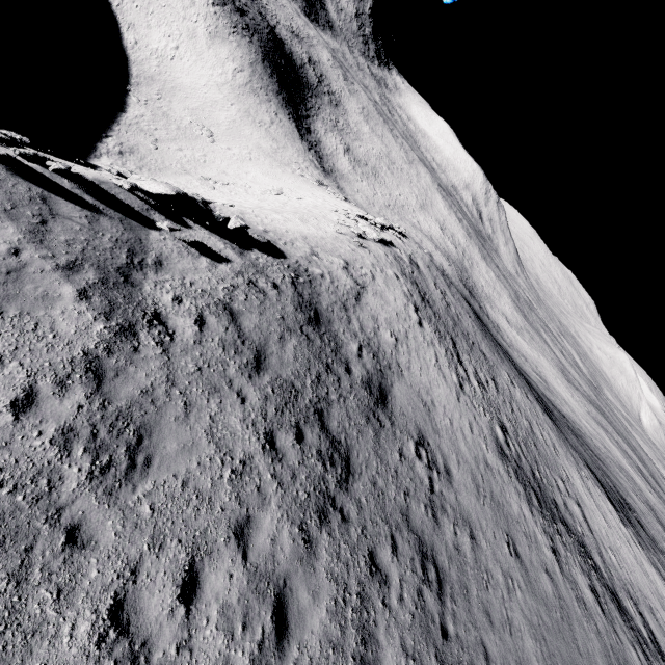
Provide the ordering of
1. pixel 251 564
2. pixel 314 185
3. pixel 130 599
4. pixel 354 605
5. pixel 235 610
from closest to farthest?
pixel 130 599, pixel 235 610, pixel 251 564, pixel 354 605, pixel 314 185

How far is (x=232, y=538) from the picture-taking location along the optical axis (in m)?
6.50

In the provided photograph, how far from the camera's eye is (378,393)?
13.3 metres

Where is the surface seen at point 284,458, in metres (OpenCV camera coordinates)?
(-1.22, 3.19, 8.39)

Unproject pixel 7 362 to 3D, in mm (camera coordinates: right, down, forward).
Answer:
(-5497, 501, 5629)

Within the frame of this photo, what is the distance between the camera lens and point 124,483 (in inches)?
228

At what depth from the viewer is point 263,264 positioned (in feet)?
44.8

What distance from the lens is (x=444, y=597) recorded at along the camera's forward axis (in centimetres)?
956

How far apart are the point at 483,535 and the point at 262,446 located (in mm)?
10258

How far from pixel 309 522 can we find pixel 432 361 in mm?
13576

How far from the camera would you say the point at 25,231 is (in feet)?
23.9

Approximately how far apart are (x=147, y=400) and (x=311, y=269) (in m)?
10.3

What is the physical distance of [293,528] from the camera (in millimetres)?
7520

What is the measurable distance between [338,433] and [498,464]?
39.4ft

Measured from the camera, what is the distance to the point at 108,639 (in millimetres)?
4652

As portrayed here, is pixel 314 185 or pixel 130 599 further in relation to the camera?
pixel 314 185

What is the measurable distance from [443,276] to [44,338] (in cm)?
3613

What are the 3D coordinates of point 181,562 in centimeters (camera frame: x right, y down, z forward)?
(-260, 396, 572)

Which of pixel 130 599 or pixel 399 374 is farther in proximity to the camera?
pixel 399 374

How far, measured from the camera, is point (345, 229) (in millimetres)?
28641

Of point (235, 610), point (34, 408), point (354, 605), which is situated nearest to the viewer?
point (34, 408)

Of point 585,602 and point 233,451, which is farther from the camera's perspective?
point 585,602

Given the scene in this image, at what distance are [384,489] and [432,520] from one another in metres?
2.39
